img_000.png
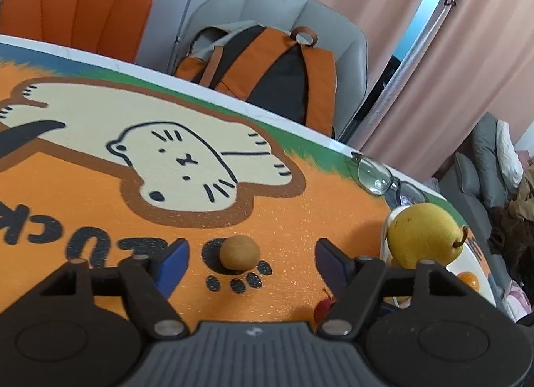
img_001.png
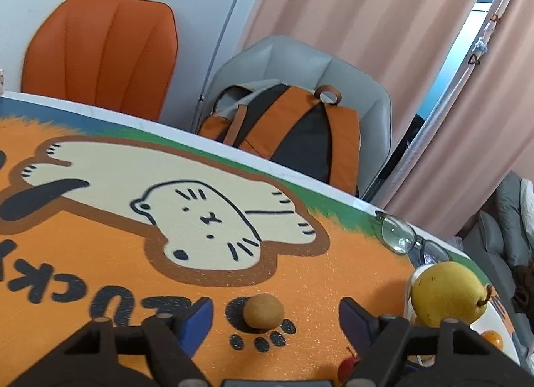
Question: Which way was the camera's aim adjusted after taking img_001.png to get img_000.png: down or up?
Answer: Down

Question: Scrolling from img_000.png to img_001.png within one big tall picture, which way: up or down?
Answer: Up

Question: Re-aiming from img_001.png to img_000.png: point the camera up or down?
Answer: Down

